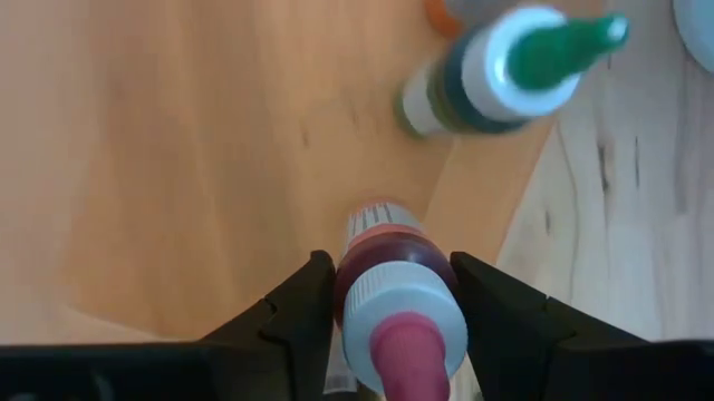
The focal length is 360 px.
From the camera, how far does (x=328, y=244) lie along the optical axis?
195mm

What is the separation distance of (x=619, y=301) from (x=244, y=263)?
0.727 feet

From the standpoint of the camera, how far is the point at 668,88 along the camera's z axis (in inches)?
7.93

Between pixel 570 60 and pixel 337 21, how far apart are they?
5.16 inches

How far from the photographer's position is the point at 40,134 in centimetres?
17.3

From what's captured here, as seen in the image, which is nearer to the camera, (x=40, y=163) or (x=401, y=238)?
(x=401, y=238)

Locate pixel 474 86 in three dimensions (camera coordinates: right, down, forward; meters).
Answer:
(0.032, -0.033, 0.101)

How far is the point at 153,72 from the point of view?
175mm

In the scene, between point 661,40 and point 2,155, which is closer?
point 2,155

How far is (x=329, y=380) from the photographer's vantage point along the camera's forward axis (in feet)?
0.439

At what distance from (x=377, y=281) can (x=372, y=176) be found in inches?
4.56

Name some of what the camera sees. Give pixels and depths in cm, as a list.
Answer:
- pink-topped bottle (393, 306): 7.8 cm
- green-topped bottle (503, 68): 9.2 cm

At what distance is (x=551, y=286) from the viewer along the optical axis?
212 mm

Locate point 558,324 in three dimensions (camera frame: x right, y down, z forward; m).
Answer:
(0.035, 0.021, 0.063)

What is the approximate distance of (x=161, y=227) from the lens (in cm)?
18.5

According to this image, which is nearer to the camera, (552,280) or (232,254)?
(232,254)

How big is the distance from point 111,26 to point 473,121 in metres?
0.174

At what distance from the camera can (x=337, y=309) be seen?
93 mm
